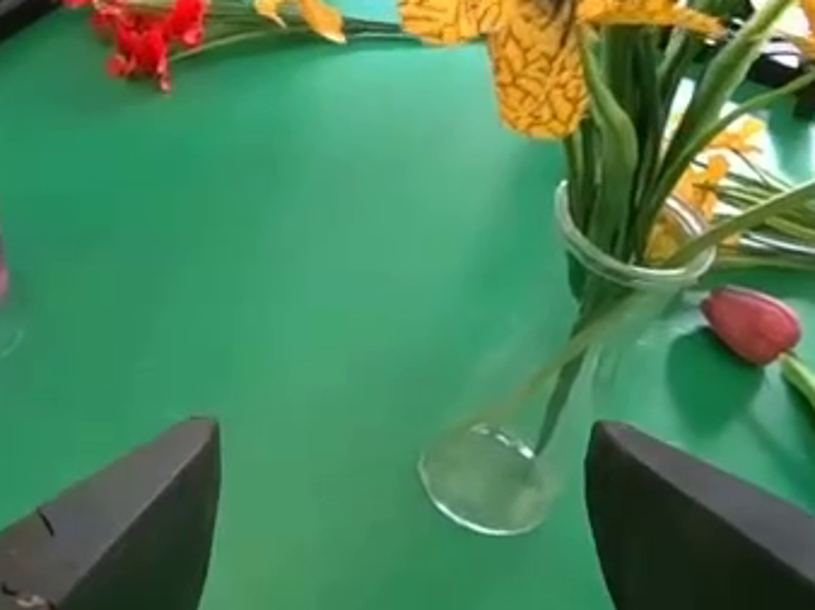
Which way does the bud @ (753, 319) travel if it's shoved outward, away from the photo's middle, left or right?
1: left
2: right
2: right
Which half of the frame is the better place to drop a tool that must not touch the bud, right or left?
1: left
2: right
1: left
